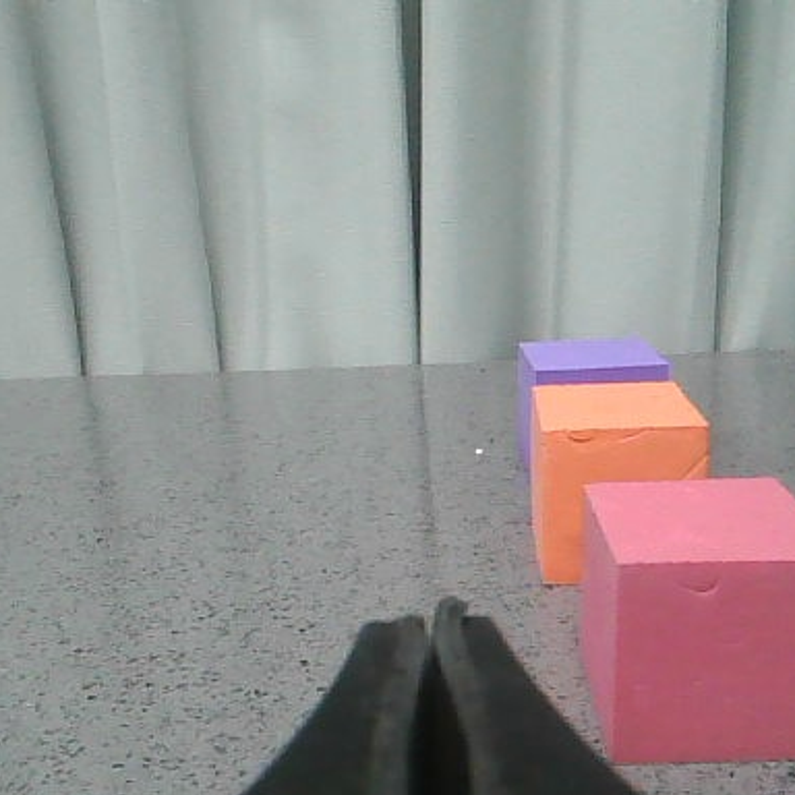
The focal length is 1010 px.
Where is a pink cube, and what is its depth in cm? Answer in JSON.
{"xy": [717, 580], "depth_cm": 25.8}
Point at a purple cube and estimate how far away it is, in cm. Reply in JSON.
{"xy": [601, 361], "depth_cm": 47.0}
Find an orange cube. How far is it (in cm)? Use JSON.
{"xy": [597, 433], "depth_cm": 36.2}
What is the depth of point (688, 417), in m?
0.370
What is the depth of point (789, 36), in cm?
66.2
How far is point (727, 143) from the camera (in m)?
0.699
